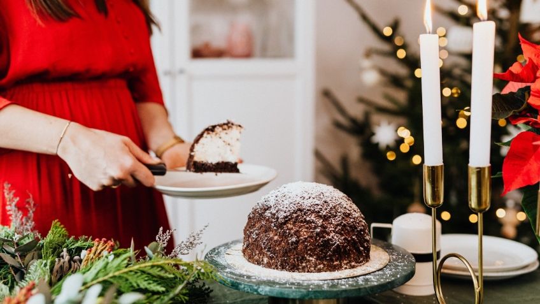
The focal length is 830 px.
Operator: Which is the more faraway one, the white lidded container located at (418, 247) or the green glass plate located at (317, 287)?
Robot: The white lidded container
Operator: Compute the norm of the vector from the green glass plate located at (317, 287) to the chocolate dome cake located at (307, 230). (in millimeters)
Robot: 116 mm
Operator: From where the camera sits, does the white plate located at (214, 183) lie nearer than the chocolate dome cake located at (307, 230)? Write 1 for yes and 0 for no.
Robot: 0
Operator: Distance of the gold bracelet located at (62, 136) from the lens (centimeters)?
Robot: 135.4 cm
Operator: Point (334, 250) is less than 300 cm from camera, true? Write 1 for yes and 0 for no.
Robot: 1
